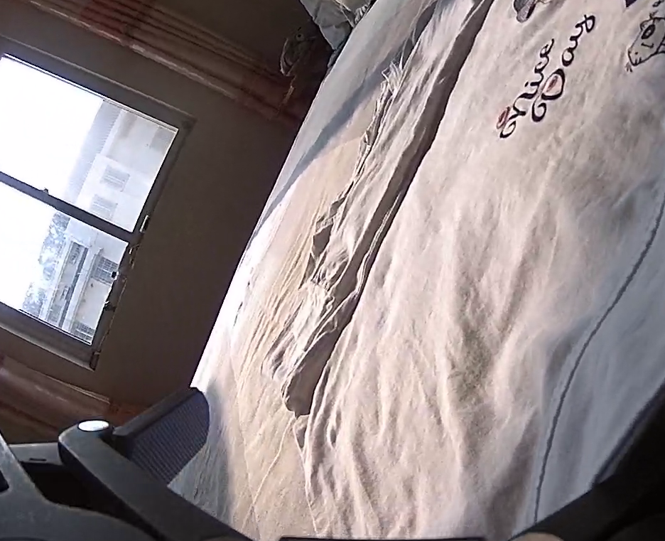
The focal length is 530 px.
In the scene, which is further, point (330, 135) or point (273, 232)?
point (273, 232)

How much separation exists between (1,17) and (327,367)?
9.972 feet

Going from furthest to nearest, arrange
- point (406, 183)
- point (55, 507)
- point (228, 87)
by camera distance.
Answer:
point (228, 87)
point (406, 183)
point (55, 507)

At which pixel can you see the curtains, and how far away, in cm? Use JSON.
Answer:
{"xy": [104, 3], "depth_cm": 227.5}

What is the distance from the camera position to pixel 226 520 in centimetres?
45.0

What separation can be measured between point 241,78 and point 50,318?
163.1cm

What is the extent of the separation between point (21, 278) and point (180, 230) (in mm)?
990

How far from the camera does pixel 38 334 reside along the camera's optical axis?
8.371ft

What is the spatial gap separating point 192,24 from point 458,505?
2672 mm

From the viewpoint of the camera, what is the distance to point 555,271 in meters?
0.171

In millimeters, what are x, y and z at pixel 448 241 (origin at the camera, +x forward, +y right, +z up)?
(260, 58, 15)

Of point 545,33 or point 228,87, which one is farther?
point 228,87

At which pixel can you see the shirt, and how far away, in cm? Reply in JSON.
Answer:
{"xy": [459, 230], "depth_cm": 25.1}

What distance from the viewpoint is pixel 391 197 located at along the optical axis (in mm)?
378

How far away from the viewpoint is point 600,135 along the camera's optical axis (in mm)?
172

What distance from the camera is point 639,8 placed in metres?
0.173

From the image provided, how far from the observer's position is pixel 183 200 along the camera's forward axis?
259.1 centimetres

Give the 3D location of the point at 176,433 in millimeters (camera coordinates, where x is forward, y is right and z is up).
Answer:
(123, -39, -40)

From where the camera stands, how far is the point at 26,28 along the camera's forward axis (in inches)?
91.47
